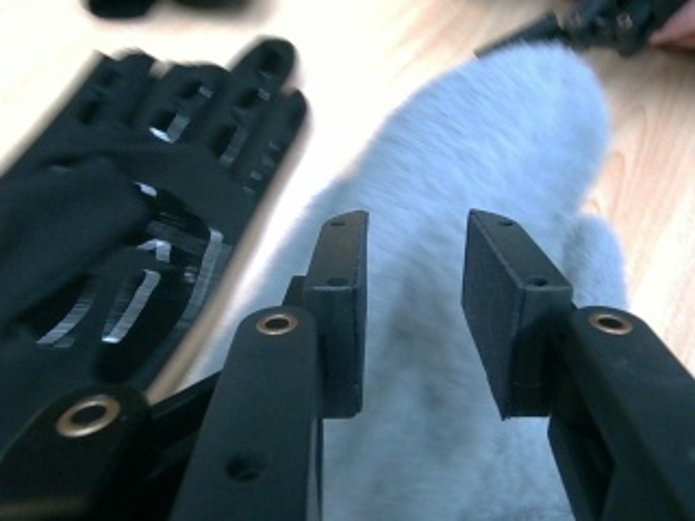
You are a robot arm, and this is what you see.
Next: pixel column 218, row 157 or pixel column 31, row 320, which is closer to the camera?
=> pixel column 31, row 320
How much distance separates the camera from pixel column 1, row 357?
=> approx. 0.164 meters
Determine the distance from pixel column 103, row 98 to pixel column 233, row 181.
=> approx. 0.065 meters
